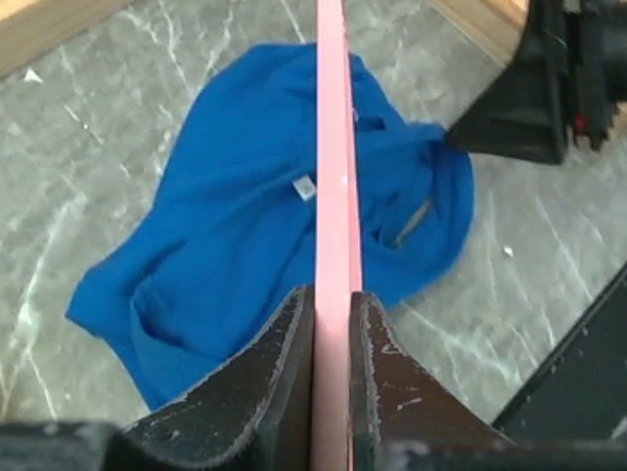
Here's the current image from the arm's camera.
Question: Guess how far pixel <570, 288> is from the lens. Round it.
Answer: I'd say 0.53 m.

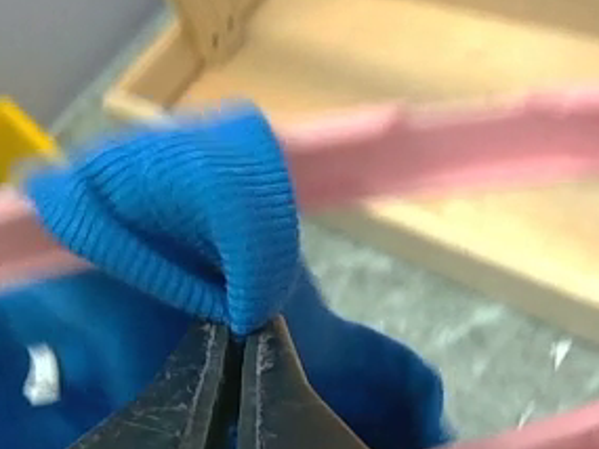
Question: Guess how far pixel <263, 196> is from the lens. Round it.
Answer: I'd say 0.13 m.

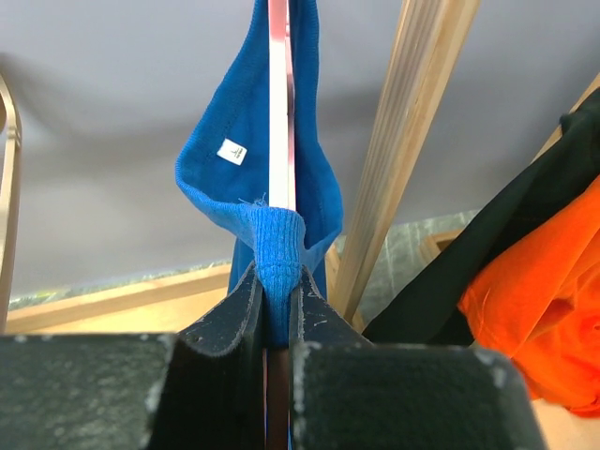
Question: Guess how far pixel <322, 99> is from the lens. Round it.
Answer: I'd say 0.45 m.

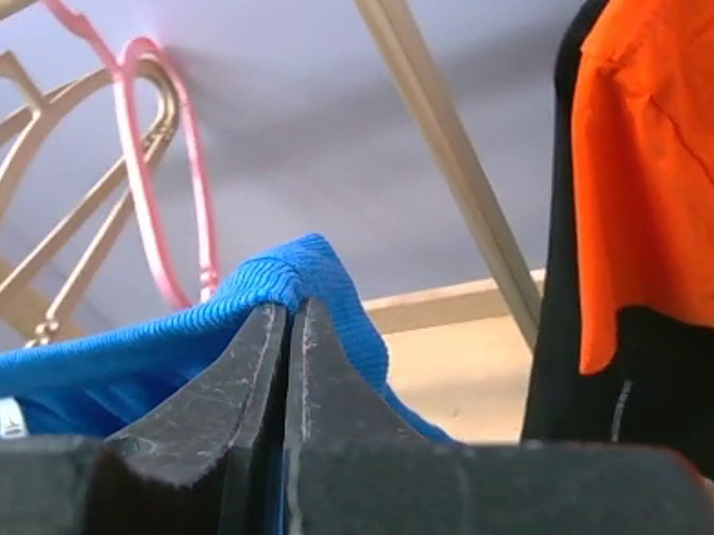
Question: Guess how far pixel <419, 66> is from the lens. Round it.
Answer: I'd say 0.47 m.

